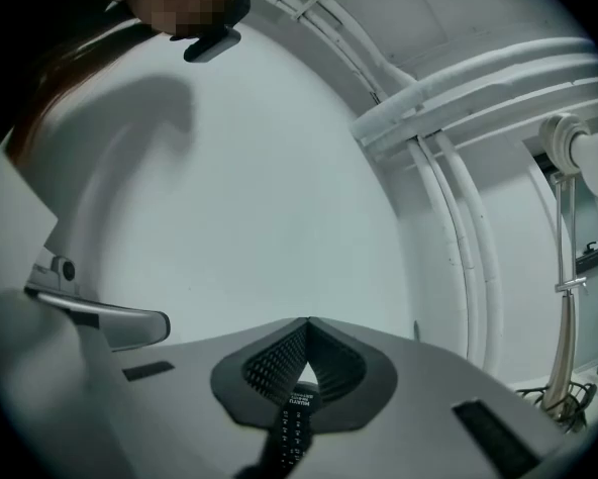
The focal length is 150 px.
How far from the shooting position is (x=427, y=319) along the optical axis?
734 mm

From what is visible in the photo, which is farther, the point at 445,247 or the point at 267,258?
the point at 445,247

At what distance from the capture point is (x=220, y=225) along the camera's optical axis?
24.4 cm

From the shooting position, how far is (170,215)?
0.636 feet

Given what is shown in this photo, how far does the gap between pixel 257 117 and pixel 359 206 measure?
1.616 ft

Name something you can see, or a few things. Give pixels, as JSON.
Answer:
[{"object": "slim black remote control", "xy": [294, 423]}]

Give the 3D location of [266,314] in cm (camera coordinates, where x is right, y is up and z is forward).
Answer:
(-6.0, -13.5, 25.5)

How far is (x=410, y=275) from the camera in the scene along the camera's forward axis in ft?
2.91

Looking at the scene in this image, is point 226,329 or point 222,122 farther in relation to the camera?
point 222,122

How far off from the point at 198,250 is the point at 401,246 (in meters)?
1.12

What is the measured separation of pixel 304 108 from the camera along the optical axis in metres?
0.55

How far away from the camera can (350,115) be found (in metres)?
1.02

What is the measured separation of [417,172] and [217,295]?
1.40 meters

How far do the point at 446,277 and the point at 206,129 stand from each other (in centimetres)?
127.4

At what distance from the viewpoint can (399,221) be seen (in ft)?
3.31

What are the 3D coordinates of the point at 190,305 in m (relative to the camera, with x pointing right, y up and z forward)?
(-0.158, -0.094, 0.185)

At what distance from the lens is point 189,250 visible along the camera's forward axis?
20.3cm

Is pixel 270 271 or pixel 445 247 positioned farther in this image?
pixel 445 247
